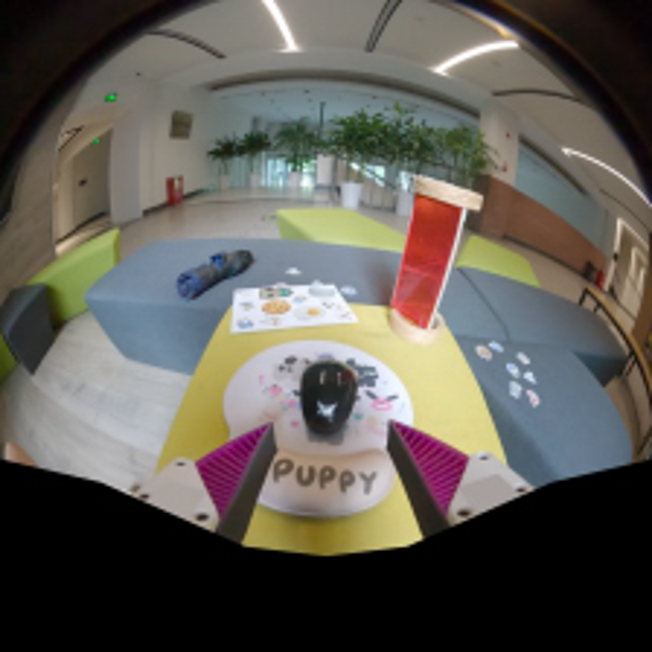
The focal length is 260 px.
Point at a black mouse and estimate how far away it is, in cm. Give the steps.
Pixel: (330, 388)
Edge pixels: (328, 362), (328, 435)
Apparent size = 435 - 362 = 73 px
Actual size ≈ 7.8 cm
Distance = focal length × actual size / apparent size = 260 × 7.8 / 73 = 27.8 cm
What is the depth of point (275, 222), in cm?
276.7
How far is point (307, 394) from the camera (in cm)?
25.5
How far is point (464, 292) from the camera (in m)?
0.703
